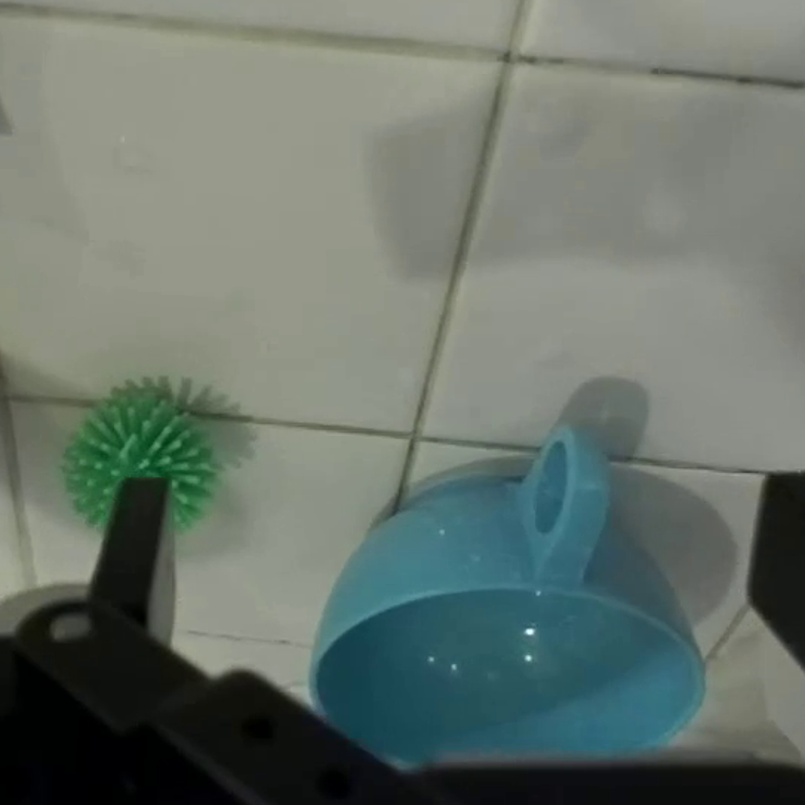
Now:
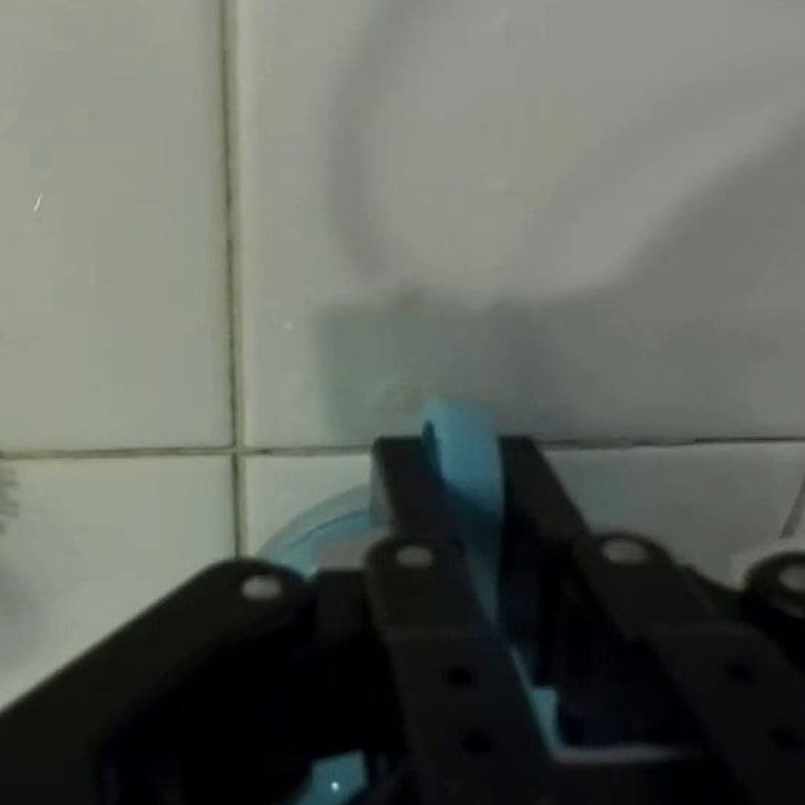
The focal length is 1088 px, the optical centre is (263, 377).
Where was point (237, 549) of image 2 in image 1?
[399, 498]
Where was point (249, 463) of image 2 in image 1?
[421, 445]
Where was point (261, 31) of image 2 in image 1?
[500, 197]
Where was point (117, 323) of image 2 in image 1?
[355, 351]
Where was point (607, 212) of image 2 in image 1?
[707, 326]
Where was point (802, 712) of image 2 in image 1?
on the gripper
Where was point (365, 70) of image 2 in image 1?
[563, 227]
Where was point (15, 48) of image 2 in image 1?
[335, 188]
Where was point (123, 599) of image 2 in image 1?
[309, 519]
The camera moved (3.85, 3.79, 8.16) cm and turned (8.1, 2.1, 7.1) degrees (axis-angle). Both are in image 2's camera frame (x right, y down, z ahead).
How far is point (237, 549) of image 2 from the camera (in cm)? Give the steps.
In image 1: (399, 498)
Lens distortion: small
Without the rotation = (399, 498) rotated by (-8.1, -2.1, -7.1) degrees = (385, 640)
Shift in x = 385 - 237 = 148 px
Pixels from centre = 385 - 263 = 122 px
Depth = (focal length * move right - pixels from centre * move ahead) / shift = (1088 * 3.85 - 122 * 8.16) / 148 = (4188.8 - 995.52) / 148 = 3193.28 / 148 = 21.6 cm
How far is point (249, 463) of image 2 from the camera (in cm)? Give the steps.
In image 1: (421, 445)
Lens distortion: small
Without the rotation = (421, 445) rotated by (-8.1, -2.1, -7.1) degrees = (400, 583)
Shift in x = 400 - 249 = 151 px
Pixels from centre = 400 - 263 = 137 px
Depth = (focal length * move right - pixels from centre * move ahead) / shift = (1088 * 3.85 - 137 * 8.16) / 151 = (4188.8 - 1117.92) / 151 = 3070.88 / 151 = 20.3 cm
